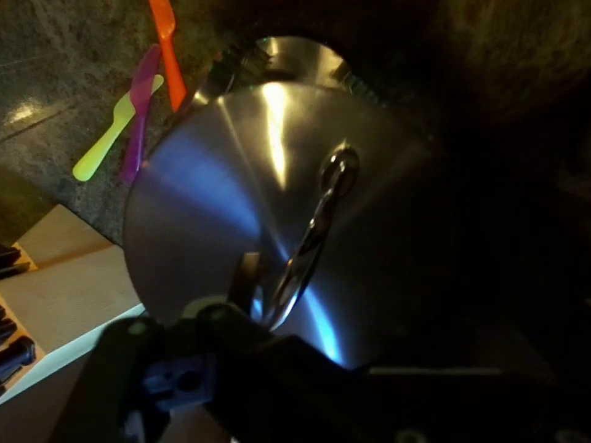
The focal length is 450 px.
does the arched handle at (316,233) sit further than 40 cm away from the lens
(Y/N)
N
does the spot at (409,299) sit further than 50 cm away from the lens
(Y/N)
N
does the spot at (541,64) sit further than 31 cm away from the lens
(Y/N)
Y
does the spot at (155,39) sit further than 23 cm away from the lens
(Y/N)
Y
